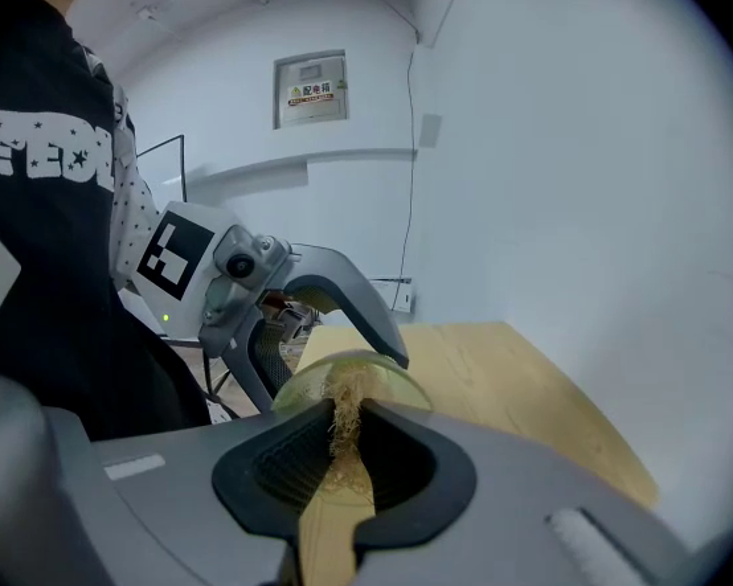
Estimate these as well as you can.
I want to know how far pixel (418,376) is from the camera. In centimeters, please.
39.2 centimeters
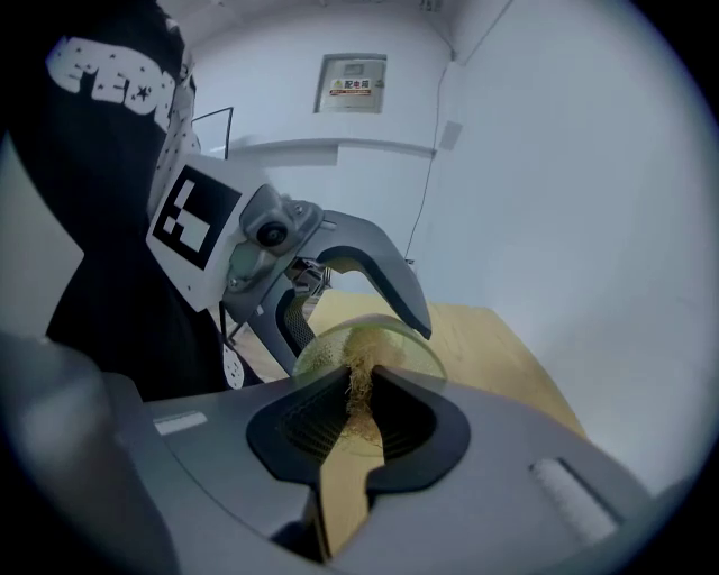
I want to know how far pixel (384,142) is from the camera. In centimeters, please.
93.0 centimeters
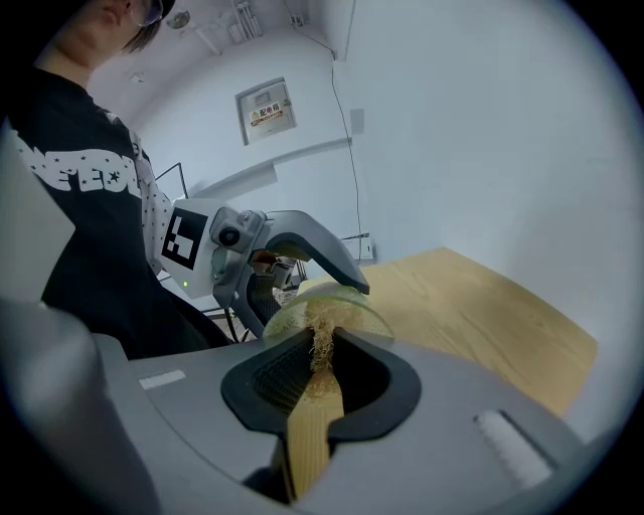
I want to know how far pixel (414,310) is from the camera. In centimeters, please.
31.7 centimeters
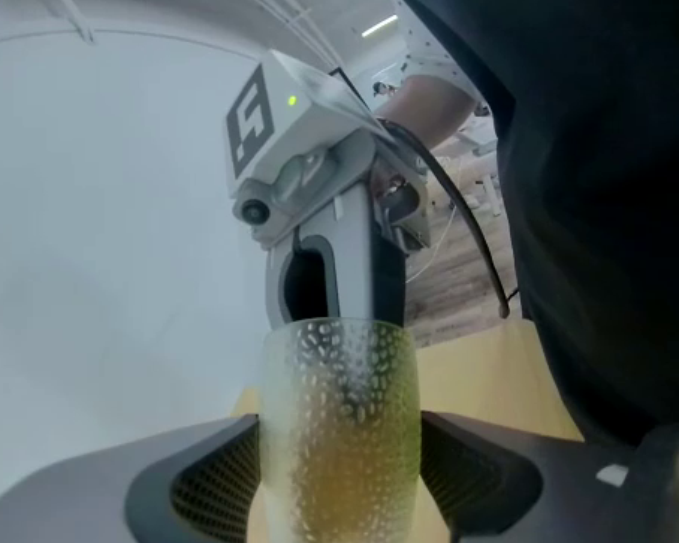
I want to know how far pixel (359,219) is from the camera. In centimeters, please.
9.8 centimeters
